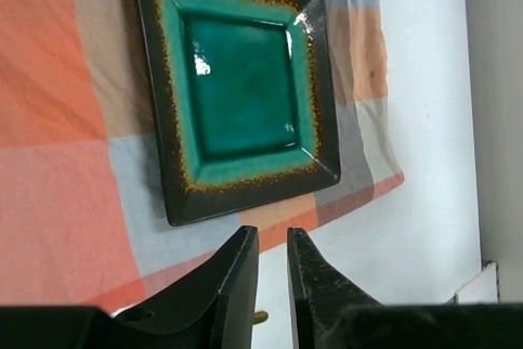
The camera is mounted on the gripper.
can u tell if the square green plate at column 238, row 68 is left or right of gripper
Answer in a sentence.
The square green plate at column 238, row 68 is positioned to the gripper's left.
Along the gripper's pointing direction, how far is the fingertip plane from the square green plate at column 238, row 68? I need it in cm. Answer in a sentence.
The remaining forward travel before the fingers are even with the square green plate at column 238, row 68 is 23.2 centimetres.
